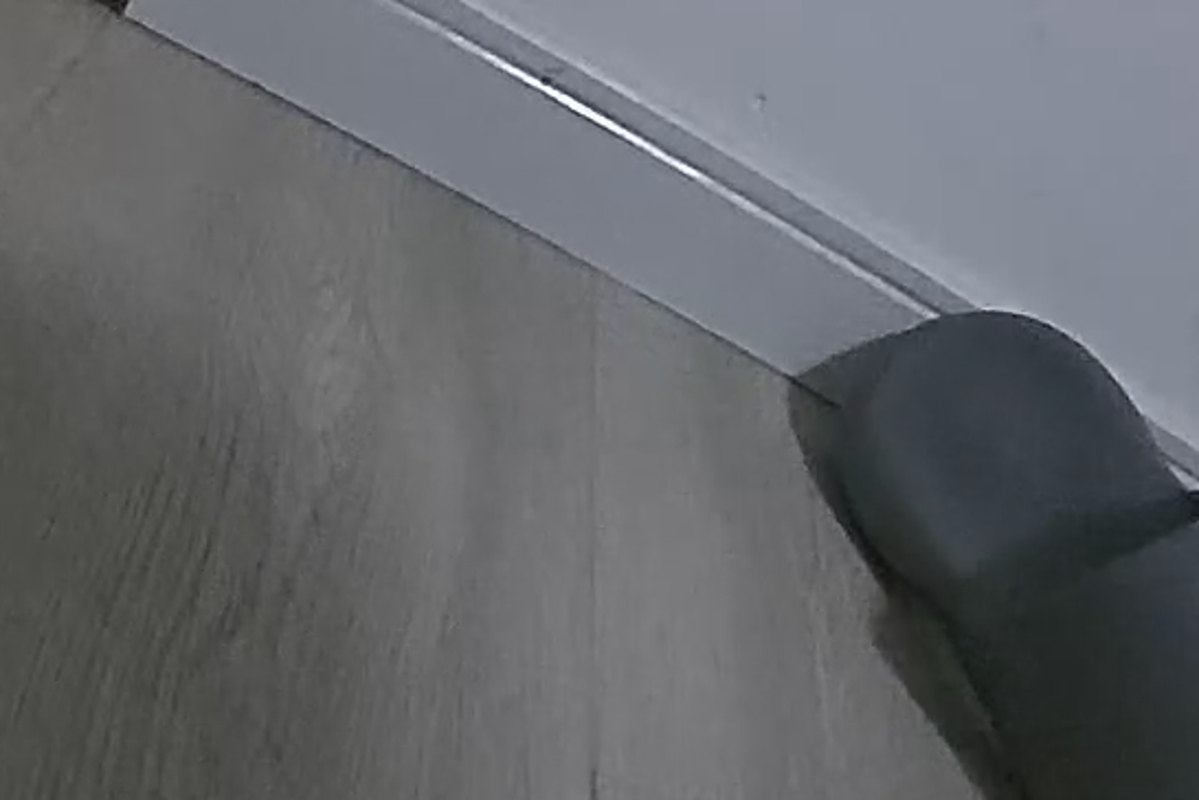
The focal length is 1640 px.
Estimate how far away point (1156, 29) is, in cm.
56.0
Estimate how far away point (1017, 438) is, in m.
0.545
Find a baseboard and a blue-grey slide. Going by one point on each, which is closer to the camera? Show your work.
Baseboard: at (348, 36), depth ~ 53.2 cm
Blue-grey slide: at (1153, 660), depth ~ 46.7 cm
Compare the depths: 46.7 < 53.2
Answer: blue-grey slide
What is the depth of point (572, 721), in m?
0.398
